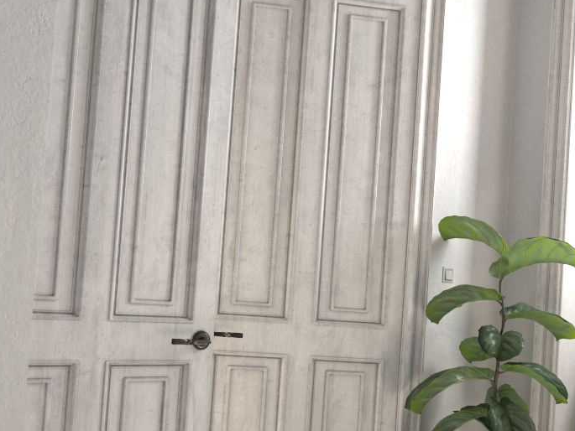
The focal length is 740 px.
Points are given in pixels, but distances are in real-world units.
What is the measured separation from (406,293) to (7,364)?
1968 mm

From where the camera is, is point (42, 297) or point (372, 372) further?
point (372, 372)

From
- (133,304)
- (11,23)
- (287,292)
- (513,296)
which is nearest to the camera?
(11,23)

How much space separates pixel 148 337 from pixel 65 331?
35 cm

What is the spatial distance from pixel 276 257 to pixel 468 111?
1.32m

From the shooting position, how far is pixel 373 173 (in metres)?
3.77

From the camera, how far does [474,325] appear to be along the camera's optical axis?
13.2ft

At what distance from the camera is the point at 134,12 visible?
2.94 metres

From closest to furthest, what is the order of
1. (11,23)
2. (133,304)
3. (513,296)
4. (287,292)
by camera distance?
(11,23) → (133,304) → (287,292) → (513,296)

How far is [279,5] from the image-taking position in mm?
3716

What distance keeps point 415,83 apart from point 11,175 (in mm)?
2101

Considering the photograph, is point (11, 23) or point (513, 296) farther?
point (513, 296)

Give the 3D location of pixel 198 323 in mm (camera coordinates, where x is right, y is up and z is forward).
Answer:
(-370, -449, 3066)

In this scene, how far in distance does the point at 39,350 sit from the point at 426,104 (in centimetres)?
226

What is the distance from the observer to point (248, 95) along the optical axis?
3.65 meters

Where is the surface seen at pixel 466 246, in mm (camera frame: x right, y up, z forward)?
(939, -168, 4001)

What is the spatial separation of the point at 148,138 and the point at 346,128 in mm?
1158

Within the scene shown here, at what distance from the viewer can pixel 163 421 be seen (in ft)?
9.74

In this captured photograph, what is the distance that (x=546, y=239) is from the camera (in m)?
3.37

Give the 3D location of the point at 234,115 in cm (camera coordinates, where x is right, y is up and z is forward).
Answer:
(-26, 49, 364)

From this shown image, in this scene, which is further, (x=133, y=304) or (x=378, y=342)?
(x=378, y=342)

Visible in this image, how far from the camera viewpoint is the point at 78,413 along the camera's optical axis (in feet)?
9.01

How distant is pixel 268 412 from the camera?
11.7 feet
